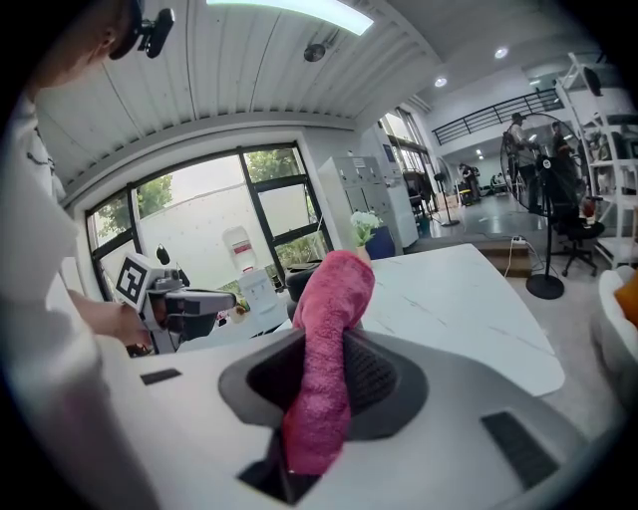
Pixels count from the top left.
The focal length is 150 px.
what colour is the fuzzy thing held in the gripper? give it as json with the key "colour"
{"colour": "pink"}

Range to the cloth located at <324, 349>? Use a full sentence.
In camera coordinates, the cloth located at <324, 349> has a depth of 0.09 meters.

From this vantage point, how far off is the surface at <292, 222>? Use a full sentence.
From the viewpoint of this photo, the surface at <292, 222> is 2.29 meters away.

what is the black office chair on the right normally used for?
it's used for sitting on, usually at a desk.

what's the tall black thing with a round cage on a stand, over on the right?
a standing fan

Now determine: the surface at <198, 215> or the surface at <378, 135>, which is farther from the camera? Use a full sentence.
Given the surface at <198, 215> and the surface at <378, 135>, the farther one from the lens is the surface at <378, 135>.

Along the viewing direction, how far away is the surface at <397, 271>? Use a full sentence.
From the viewpoint of this photo, the surface at <397, 271> is 0.62 meters away.

